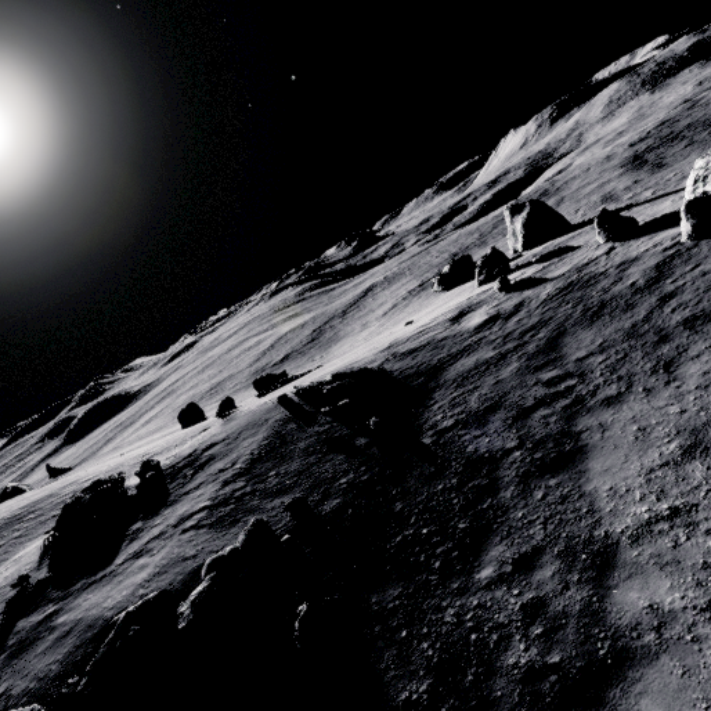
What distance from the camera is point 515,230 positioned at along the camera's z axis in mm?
42060

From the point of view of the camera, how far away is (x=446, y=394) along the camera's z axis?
1336 cm

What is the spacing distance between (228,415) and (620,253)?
696 inches

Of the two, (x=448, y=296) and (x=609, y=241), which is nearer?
(x=609, y=241)

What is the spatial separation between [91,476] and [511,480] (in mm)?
28924

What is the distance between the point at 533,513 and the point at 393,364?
33.1 feet

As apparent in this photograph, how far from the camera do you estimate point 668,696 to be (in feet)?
15.7

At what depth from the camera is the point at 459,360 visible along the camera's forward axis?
1537cm

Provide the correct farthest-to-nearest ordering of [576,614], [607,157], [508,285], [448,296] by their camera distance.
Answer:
[607,157] > [448,296] > [508,285] > [576,614]

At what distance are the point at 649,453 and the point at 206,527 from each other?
409 inches

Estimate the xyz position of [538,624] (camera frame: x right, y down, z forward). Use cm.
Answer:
(263, 385, 614)

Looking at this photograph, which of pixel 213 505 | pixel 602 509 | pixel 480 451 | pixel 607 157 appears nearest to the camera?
pixel 602 509

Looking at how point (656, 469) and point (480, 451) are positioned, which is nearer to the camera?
point (656, 469)

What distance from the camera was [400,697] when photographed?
6.14m

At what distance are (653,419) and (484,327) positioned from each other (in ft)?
29.5

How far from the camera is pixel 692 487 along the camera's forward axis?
22.3ft

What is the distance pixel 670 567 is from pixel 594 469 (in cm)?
234

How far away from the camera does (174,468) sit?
57.1ft

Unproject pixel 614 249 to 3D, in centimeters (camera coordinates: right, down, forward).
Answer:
(1071, -435, 1794)

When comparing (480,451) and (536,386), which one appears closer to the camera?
(480,451)

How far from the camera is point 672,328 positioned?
1069 cm

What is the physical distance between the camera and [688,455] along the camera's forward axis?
7.33 m

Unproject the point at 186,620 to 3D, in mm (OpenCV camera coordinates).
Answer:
(-3088, 4859, 8115)
